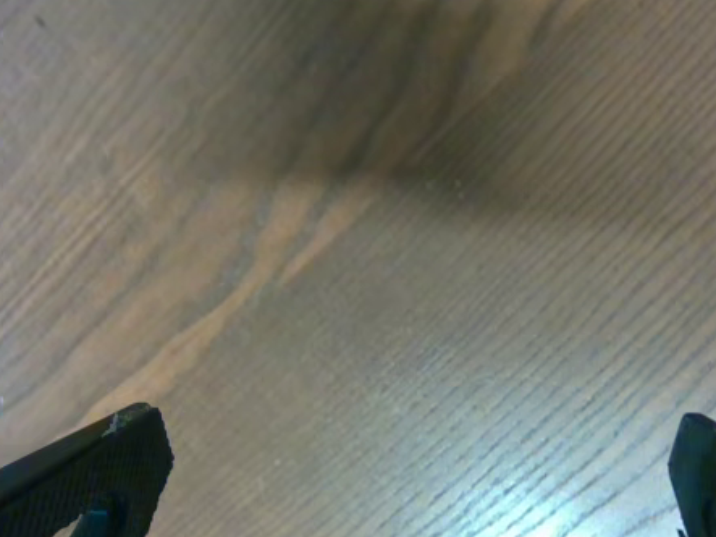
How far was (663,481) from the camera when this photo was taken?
0.615ft

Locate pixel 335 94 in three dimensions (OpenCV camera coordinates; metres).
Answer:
(-0.009, -0.074, 0.224)

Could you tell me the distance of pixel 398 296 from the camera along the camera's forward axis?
0.217 m

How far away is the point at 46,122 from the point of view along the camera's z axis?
0.875ft

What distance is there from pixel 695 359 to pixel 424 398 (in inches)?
4.14

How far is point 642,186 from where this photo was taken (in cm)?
18.9

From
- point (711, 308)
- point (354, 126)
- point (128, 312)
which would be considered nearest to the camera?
point (711, 308)

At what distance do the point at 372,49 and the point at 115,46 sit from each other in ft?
0.410

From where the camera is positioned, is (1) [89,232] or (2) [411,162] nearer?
(2) [411,162]

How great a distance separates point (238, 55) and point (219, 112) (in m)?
0.026

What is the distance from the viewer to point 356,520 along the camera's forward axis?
0.730ft

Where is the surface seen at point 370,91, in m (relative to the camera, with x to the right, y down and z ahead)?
(0.006, -0.074, 0.220)

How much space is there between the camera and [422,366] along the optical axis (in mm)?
214

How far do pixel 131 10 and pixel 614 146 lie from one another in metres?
0.225

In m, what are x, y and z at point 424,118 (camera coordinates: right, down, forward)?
(0.028, -0.062, 0.213)

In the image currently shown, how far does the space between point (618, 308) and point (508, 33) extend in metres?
0.117

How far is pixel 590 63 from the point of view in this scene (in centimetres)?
19.4

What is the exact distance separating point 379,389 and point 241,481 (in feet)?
0.249

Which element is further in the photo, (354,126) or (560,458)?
(354,126)

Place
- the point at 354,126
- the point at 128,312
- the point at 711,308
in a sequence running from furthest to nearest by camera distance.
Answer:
1. the point at 128,312
2. the point at 354,126
3. the point at 711,308

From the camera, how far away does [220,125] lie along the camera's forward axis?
240mm

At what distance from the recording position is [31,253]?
0.882 ft
